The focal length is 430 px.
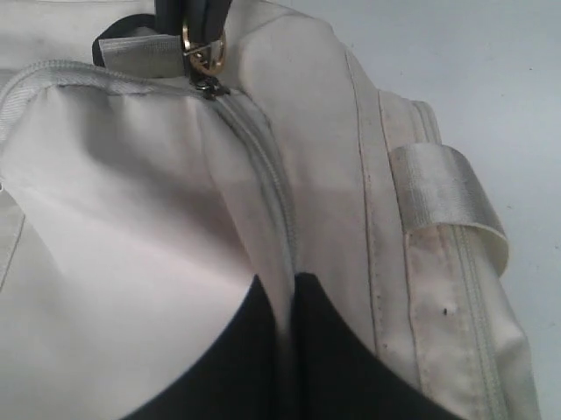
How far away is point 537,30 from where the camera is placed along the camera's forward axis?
16.72 inches

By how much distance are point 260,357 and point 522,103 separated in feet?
1.241

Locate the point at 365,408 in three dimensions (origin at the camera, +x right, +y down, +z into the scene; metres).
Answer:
(0.012, 0.030, 0.060)

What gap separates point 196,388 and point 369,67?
0.432 meters

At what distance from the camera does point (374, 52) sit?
46.6cm

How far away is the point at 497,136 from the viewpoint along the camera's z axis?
35.8 centimetres

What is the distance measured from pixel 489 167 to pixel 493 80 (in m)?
0.105

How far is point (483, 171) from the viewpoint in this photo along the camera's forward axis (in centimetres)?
33.9

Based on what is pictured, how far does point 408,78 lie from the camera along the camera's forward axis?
0.428 m

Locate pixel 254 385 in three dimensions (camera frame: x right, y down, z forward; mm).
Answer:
(-4, 30, 68)

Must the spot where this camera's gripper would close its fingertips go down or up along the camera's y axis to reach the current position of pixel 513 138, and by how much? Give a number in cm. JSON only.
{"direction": "up", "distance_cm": 7.4}

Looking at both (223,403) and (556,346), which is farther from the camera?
(556,346)

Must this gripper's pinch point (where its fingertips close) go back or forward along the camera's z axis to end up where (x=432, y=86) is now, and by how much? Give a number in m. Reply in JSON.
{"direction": "forward", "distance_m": 0.293}

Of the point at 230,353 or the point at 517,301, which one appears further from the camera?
the point at 517,301

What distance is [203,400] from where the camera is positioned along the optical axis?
63 mm

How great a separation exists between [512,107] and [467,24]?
0.437 ft

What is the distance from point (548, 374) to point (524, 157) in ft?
0.539

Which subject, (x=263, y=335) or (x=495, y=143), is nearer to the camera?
(x=263, y=335)

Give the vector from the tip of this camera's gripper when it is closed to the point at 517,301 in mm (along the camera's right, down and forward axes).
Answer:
(147, 37, 152)

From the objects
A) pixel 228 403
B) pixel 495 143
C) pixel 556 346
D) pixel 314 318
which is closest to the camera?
pixel 228 403

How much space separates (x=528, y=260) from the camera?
0.286m

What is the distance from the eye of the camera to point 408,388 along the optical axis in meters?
0.066

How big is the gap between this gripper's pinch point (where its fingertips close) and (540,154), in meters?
0.302

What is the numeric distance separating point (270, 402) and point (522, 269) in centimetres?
27.5

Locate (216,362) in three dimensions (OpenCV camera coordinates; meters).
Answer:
(-0.011, 0.029, 0.074)

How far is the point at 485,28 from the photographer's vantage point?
44.5 cm

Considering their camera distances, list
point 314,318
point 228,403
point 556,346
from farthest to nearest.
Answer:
point 556,346, point 314,318, point 228,403
